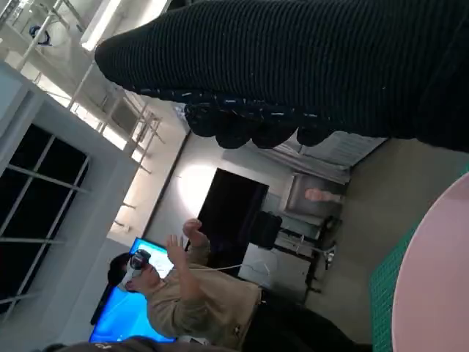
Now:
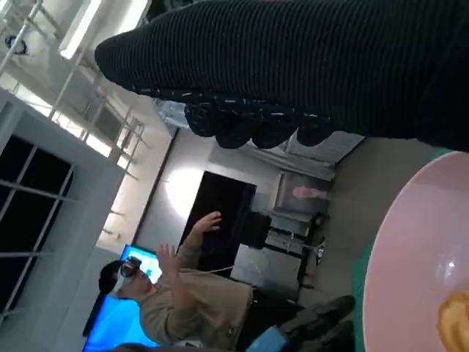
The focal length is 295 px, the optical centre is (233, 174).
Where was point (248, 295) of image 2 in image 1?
[257, 295]
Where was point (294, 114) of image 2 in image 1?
on the gripper
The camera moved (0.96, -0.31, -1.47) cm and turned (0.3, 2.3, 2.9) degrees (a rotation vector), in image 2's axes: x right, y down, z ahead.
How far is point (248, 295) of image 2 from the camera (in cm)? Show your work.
In image 1: (257, 295)
Lens distortion: small
Without the rotation = (257, 295) rotated by (-0.3, -2.3, -2.9) degrees = (251, 295)
Shift in x = 251 − 248 = 3 px, too small to triangulate
Depth by eye ≈ 128.4 cm
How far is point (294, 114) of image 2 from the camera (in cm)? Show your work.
In image 1: it moves with the camera, so can't triangulate
Depth by eye ≈ 7.3 cm
